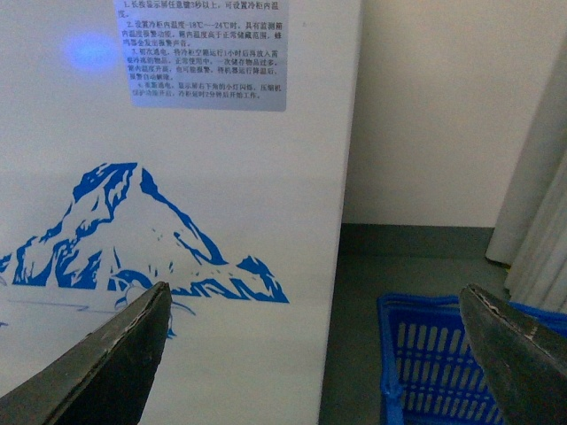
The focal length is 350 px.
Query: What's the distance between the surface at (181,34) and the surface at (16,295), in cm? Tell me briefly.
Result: roughly 29.3 centimeters
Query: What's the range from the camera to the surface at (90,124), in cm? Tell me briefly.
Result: Around 25.0 centimeters.
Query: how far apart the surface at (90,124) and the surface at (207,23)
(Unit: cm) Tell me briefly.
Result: 11.1 centimeters or so.
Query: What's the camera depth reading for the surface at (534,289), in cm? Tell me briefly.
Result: Estimated at 71.9 centimeters.
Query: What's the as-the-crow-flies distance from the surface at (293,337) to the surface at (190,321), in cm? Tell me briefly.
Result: Roughly 10.2 centimeters.
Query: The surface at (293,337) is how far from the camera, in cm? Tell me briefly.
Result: 34.7 centimeters.
